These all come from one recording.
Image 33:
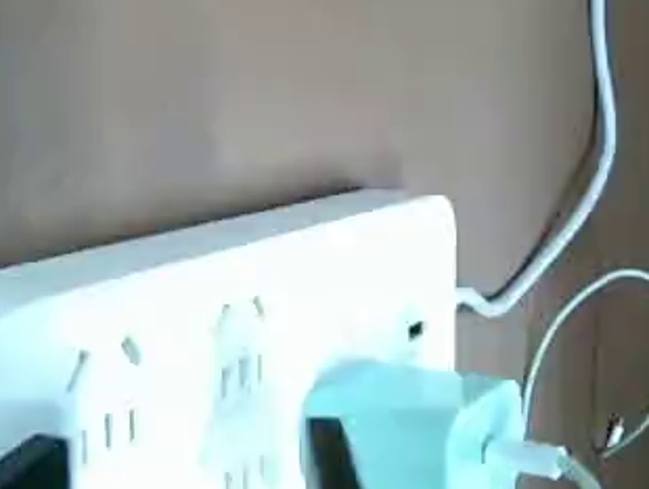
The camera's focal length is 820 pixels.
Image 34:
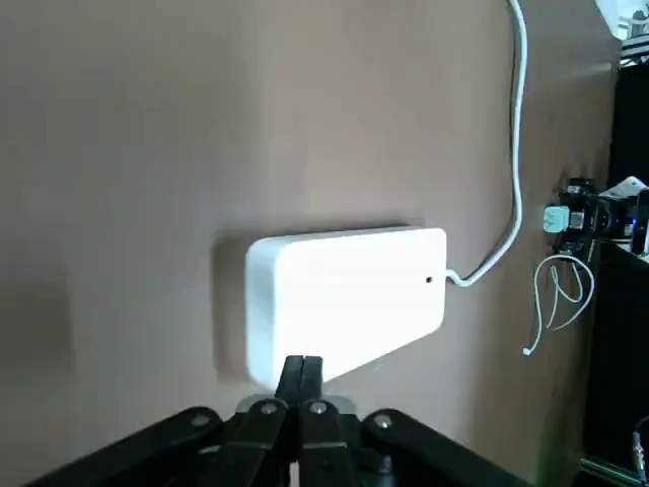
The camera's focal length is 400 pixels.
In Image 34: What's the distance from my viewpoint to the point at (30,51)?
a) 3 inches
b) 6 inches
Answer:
b) 6 inches
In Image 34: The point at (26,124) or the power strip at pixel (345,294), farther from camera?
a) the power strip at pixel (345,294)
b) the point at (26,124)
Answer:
a) the power strip at pixel (345,294)
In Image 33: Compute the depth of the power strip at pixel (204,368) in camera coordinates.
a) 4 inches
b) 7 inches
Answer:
b) 7 inches
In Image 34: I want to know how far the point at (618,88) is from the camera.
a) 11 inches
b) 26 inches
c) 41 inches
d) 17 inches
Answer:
c) 41 inches
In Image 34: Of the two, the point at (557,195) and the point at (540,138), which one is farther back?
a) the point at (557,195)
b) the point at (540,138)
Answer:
a) the point at (557,195)
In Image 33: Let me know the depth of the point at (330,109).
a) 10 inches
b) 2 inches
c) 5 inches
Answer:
a) 10 inches
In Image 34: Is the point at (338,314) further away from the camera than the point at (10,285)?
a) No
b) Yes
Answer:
b) Yes
